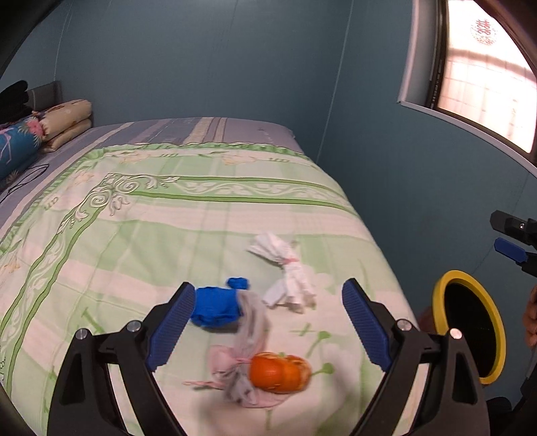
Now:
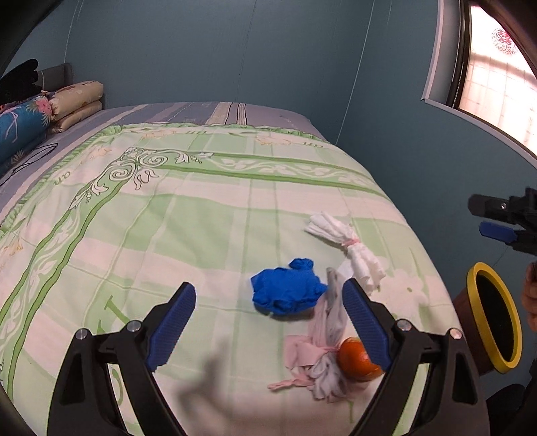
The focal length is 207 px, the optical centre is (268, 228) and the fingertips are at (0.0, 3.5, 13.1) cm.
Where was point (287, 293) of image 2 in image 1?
[207, 310]
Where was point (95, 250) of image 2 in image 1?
[76, 270]
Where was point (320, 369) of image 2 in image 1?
[231, 376]
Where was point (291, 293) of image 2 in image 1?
[211, 310]
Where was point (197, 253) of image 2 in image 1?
[151, 273]
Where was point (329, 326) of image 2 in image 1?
[241, 341]
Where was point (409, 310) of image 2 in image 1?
[346, 328]
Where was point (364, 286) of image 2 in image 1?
[292, 305]
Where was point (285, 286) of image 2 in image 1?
[206, 303]
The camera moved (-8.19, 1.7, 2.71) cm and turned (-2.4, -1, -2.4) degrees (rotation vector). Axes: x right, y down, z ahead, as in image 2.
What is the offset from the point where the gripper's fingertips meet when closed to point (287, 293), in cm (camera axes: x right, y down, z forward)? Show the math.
Same point in image 1: (207, 310)
Lens distortion: too large to triangulate
Estimated depth ≈ 18.0 cm
Right of the camera ≈ 1.7 cm
Down from the camera ≈ 6.0 cm
From the fingertips = (right, down, depth) - fingertips = (1.7, 6.0, 18.0) - (0.0, 3.5, 13.1) = (1.7, 2.5, 4.9) cm
Between the fingers? no
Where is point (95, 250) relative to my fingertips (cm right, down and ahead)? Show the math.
Same point in image 1: (76, 270)
Lens distortion: too large to triangulate
Estimated depth ≈ 20.7 cm
Right of the camera ≈ -23.7 cm
Down from the camera ≈ 3.1 cm
From the fingertips = (right, down, depth) - fingertips = (-23.7, 3.1, 20.7) - (0.0, 3.5, 13.1) = (-23.7, -0.4, 7.6) cm
Between the fingers? no
